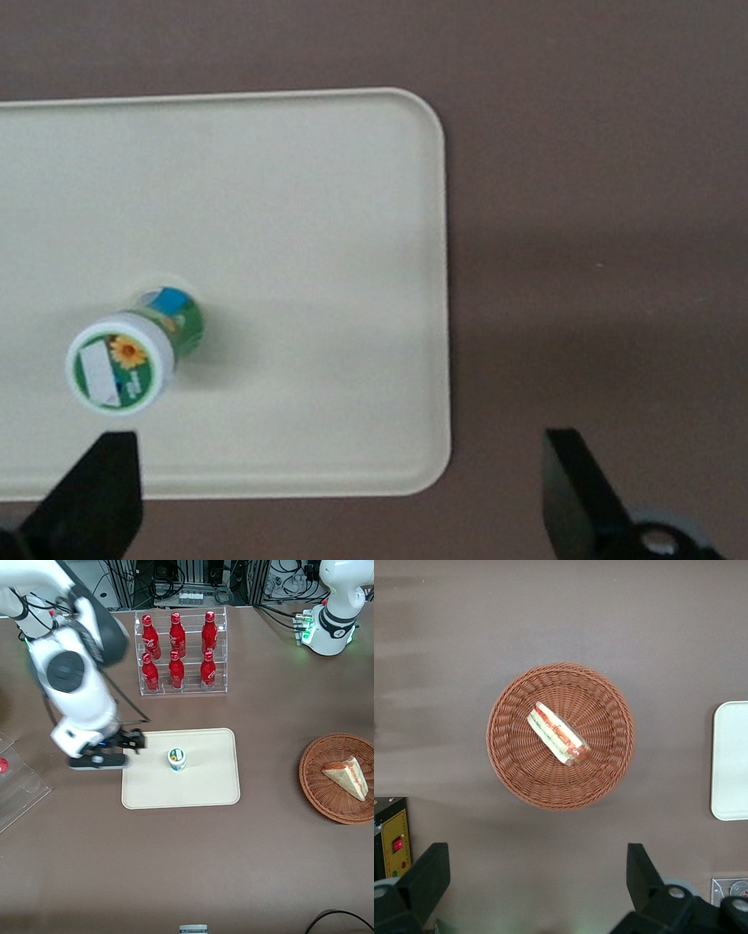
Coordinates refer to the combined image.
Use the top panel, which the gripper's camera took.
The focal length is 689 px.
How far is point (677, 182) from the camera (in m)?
0.436
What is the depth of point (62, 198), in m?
0.443
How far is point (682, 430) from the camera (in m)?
0.457
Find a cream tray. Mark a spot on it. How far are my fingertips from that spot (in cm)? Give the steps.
Where the fingertips would meet: at (344, 434), depth ≈ 15.5 cm
Cream tray: at (308, 179), depth ≈ 43.8 cm
Ahead = object depth - fingertip depth = 43.8 - 15.5 = 28.3 cm
Right of the fingertips ≈ -4.0 cm
Down from the fingertips ≈ -6.5 cm
Distance = √(ahead² + right² + down²) = √(28.3² + (-4.0)² + (-6.5)²) = 29.3 cm
